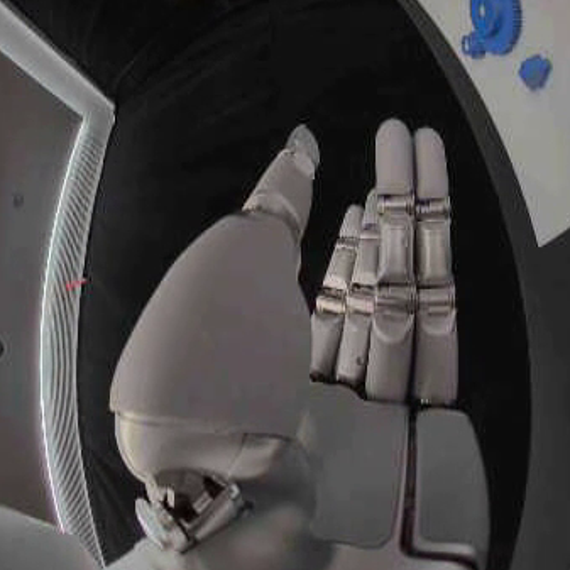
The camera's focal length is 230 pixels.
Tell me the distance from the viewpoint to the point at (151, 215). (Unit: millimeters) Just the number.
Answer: 864
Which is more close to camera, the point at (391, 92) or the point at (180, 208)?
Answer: point at (391, 92)
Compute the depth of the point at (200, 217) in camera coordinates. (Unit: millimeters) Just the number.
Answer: 767
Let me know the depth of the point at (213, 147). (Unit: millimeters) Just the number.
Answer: 783
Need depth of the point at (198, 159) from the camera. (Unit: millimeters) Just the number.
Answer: 803
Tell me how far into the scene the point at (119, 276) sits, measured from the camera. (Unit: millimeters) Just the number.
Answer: 899
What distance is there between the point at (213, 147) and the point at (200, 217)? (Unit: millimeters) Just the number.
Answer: 228
